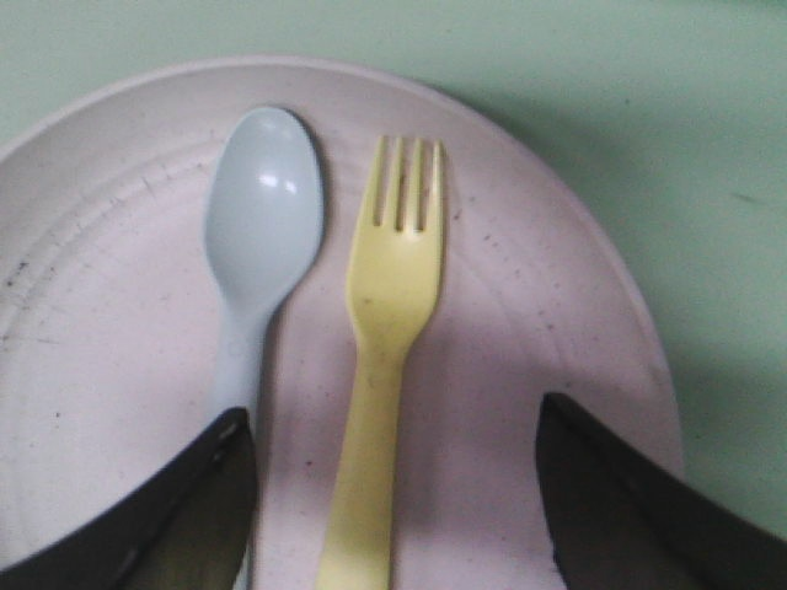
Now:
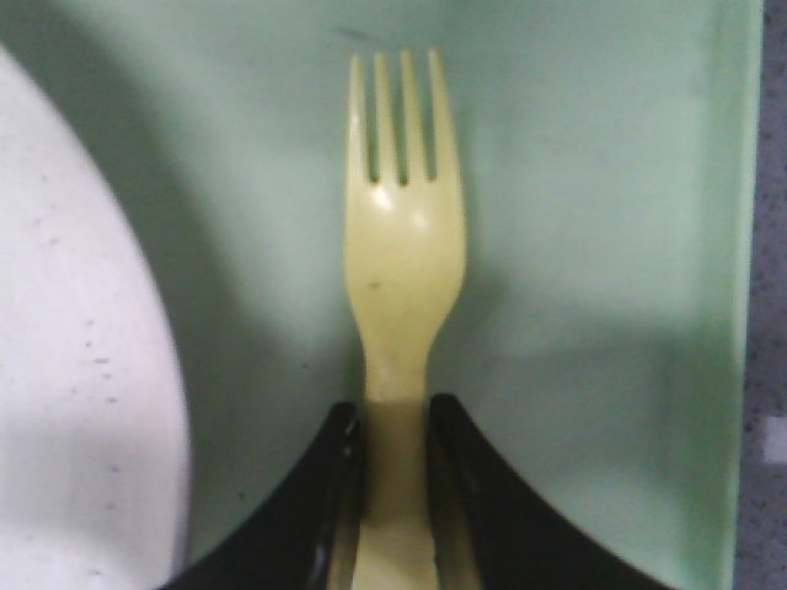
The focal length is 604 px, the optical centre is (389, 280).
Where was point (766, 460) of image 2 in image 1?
out of view
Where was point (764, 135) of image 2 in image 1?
out of view
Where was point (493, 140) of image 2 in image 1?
out of view
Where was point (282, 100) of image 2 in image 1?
[691, 239]
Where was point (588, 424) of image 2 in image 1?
out of view
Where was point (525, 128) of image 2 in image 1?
out of view
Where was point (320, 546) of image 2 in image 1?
on the gripper
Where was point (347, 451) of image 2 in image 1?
on the gripper
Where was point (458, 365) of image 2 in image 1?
out of view
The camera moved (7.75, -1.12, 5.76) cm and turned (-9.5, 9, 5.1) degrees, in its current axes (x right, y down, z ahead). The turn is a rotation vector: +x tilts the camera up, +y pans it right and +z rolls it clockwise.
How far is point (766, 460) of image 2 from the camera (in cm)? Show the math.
In image 1: out of view, so can't triangulate
Depth by eye ≈ 14.7 cm
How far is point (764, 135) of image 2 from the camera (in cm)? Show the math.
In image 1: out of view, so can't triangulate
Depth by eye ≈ 14.3 cm
